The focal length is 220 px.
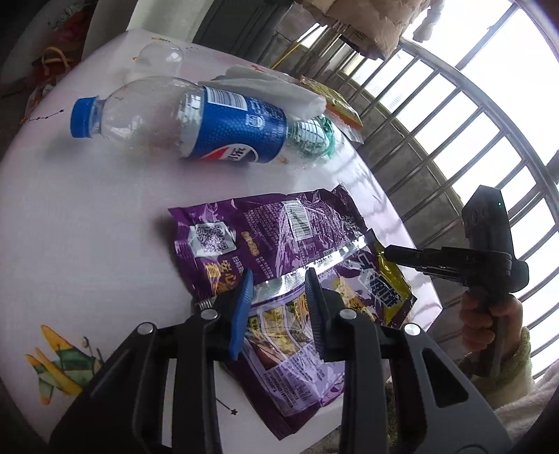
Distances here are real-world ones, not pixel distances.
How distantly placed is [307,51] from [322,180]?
5.451 ft

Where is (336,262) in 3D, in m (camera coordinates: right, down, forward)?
(0.046, 0.033, 0.171)

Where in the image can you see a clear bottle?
(182,122)

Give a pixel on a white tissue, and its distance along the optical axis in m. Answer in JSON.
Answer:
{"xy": [275, 91], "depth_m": 0.164}

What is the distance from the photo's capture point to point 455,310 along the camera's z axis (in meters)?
0.670

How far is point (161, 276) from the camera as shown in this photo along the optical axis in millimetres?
108

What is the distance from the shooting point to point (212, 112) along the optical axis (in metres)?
0.132

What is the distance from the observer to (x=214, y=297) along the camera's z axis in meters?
0.112

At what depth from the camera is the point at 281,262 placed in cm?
14.0

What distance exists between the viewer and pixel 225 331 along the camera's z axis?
6.9cm

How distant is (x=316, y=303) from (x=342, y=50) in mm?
1716

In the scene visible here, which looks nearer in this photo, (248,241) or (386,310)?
(248,241)

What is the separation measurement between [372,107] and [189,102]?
118.1 cm

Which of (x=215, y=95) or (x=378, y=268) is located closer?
(x=215, y=95)

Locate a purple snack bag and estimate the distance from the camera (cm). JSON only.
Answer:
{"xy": [275, 238], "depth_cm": 14.7}

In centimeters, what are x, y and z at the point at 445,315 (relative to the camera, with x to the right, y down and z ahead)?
(76.8, 43.0, 70.9)

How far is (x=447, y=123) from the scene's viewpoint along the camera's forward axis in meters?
0.664

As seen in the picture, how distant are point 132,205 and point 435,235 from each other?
1052 mm

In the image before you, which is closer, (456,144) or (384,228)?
(384,228)

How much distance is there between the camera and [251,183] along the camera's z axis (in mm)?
194
